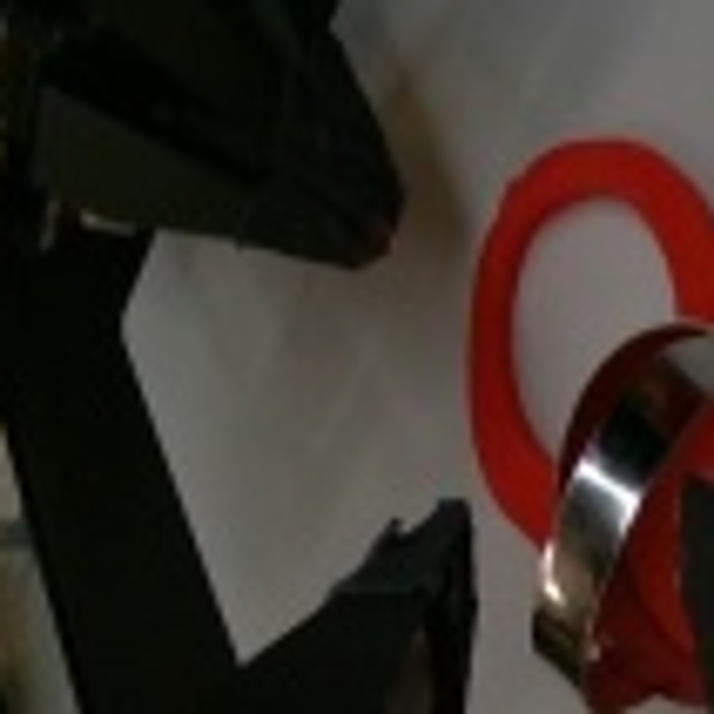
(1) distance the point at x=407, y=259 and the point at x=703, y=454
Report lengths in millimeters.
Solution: Roughly 155 mm
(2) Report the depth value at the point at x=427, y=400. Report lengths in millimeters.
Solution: Roughly 304 mm
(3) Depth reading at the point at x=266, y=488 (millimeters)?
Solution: Roughly 360 mm
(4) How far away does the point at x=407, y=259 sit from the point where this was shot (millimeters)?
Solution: Roughly 314 mm
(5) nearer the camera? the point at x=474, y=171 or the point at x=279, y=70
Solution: The point at x=279, y=70
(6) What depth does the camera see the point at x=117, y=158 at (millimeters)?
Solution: Roughly 263 mm
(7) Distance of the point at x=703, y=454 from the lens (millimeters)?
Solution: Roughly 168 mm
